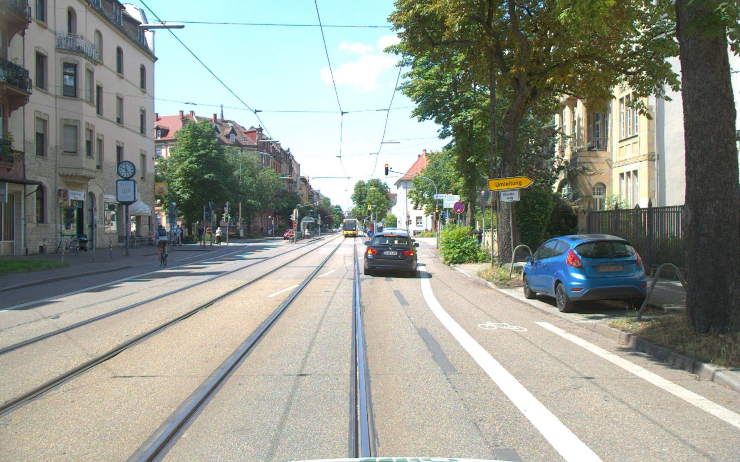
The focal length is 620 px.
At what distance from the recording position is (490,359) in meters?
7.47

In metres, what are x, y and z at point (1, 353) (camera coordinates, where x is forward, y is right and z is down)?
(7.74, -4.66, 1.50)

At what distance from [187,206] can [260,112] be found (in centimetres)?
5366

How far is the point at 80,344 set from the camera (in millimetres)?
8403

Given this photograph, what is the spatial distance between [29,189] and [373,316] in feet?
93.2

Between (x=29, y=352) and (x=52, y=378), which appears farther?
(x=29, y=352)

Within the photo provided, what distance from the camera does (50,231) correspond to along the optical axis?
3473 centimetres

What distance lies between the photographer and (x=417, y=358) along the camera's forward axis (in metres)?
7.38

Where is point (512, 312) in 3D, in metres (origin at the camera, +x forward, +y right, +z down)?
(12.28, 2.70, 1.60)

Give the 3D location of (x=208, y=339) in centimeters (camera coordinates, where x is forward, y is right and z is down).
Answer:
(861, -232, 148)

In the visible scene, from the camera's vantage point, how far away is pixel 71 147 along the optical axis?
118 ft

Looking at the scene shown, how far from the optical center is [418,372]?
654 cm

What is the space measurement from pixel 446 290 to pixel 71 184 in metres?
28.8

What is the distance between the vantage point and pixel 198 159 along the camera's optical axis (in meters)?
69.4

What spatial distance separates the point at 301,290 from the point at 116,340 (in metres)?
7.23

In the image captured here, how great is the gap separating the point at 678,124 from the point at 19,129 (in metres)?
33.6

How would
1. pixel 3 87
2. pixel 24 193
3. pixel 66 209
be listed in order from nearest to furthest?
pixel 3 87, pixel 24 193, pixel 66 209

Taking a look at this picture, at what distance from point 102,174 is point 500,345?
130 feet

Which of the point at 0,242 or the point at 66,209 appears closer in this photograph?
the point at 0,242

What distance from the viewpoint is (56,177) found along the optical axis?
35484 mm

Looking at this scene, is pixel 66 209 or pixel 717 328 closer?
pixel 717 328

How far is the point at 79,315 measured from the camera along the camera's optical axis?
36.9 ft

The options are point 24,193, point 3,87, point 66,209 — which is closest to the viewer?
point 3,87
